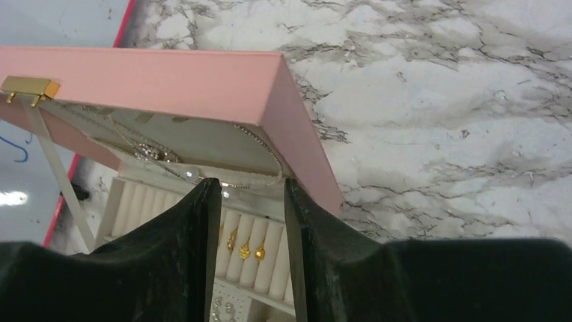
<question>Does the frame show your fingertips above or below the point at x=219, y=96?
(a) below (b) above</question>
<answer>a</answer>
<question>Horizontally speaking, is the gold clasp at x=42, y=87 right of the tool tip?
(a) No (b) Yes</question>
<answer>a</answer>
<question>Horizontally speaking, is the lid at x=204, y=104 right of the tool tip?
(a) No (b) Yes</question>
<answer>a</answer>
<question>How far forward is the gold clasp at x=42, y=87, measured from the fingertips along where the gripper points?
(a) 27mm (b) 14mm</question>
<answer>a</answer>
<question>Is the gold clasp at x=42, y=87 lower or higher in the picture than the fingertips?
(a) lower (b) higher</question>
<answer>b</answer>
